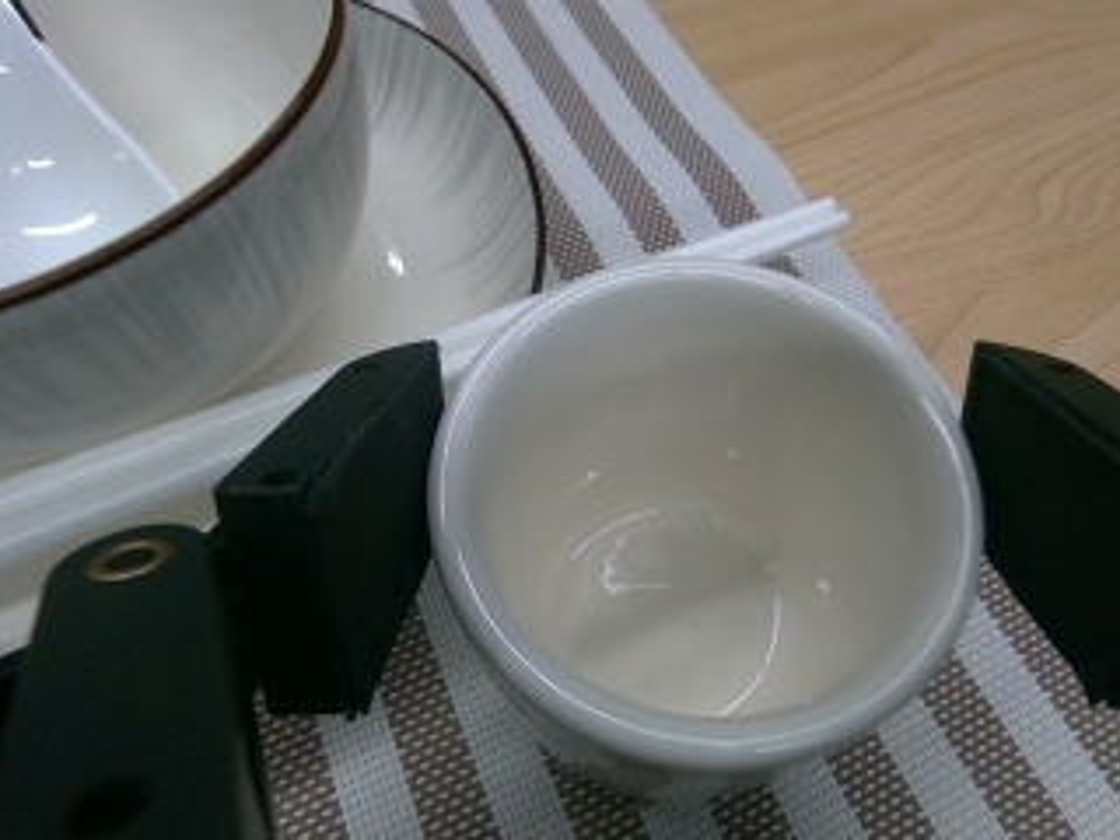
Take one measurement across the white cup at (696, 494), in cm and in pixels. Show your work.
True size ≈ 6.0 cm
Endpoints: (609, 279), (803, 755)
Size in pixels = √((803 - 609)² + (755 - 279)²) = 514 px
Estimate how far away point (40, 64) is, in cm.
13.9
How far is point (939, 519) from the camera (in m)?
0.093
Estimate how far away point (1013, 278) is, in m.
0.201
